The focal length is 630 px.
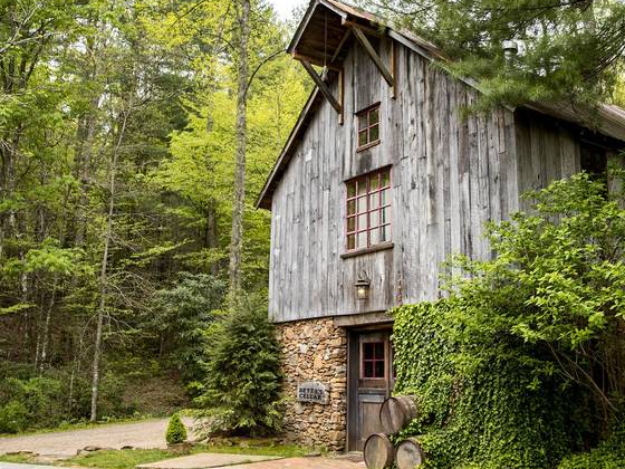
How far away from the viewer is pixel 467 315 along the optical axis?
23.4 ft

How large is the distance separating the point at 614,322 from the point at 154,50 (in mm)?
18453

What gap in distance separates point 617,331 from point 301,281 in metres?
5.87

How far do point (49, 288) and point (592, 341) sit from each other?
51.9 ft

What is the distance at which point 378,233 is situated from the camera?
403 inches

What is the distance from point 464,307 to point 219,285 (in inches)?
492

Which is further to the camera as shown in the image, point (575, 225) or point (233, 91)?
point (233, 91)

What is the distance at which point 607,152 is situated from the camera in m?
9.24

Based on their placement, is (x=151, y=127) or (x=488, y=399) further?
(x=151, y=127)

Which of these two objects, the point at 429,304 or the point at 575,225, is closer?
the point at 575,225

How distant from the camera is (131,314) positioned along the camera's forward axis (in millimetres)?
19775

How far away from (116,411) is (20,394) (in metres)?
2.60

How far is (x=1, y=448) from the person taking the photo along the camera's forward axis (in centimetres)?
1181

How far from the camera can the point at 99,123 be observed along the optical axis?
73.4 feet

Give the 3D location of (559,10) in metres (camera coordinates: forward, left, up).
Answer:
(6.41, -2.62, 2.37)

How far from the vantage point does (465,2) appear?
7.13 metres

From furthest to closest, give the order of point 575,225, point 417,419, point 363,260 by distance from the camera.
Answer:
point 363,260 → point 417,419 → point 575,225

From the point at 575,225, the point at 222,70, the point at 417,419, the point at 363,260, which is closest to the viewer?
the point at 575,225

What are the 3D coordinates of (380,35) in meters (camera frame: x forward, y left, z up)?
(10.60, -1.17, 3.42)

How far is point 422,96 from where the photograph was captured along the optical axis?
31.4 feet

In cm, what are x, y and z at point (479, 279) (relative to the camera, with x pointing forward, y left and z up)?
(740, -200, -54)

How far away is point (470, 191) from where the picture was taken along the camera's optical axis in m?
8.58

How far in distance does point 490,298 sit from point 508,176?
190 cm
